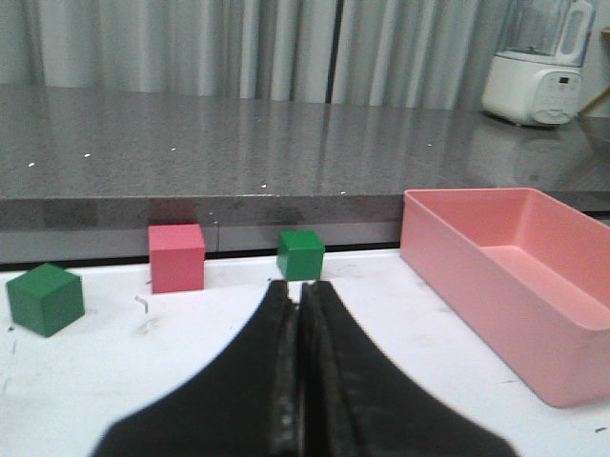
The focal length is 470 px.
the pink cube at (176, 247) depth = 0.526 meters.
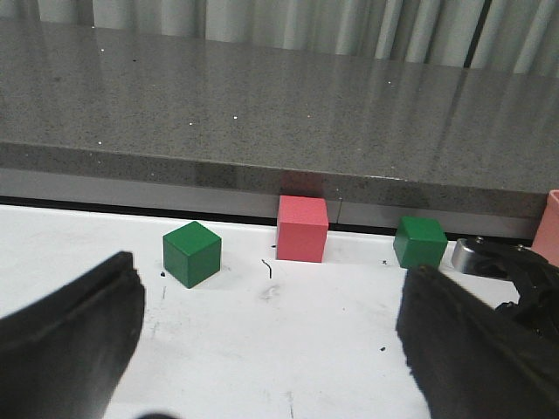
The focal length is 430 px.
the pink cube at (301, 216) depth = 0.522 meters.
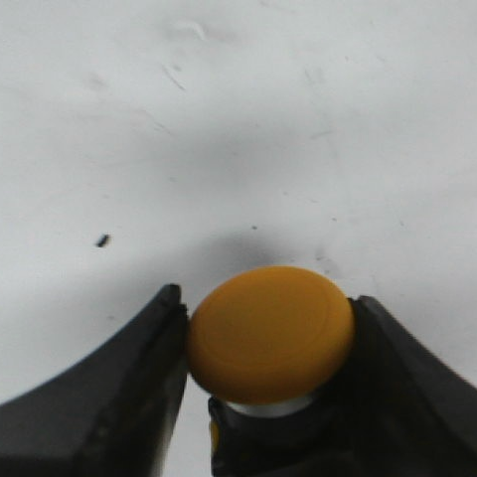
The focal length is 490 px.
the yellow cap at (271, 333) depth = 0.107 meters.
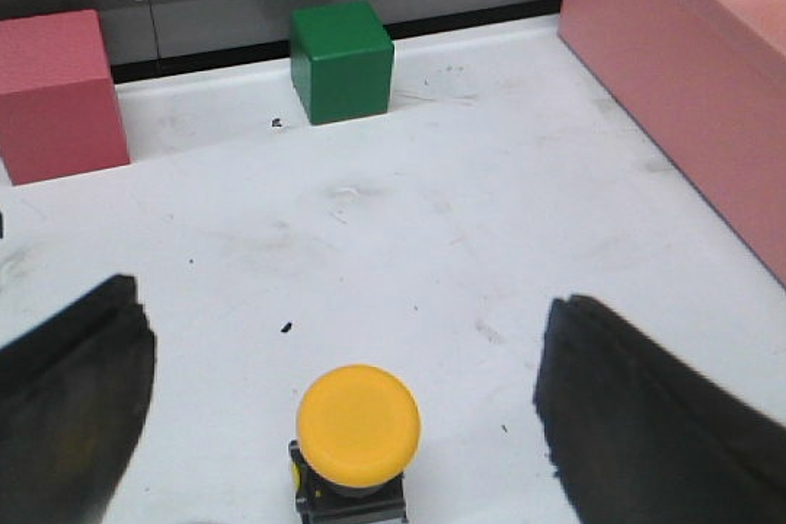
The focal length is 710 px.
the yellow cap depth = 0.217 meters.
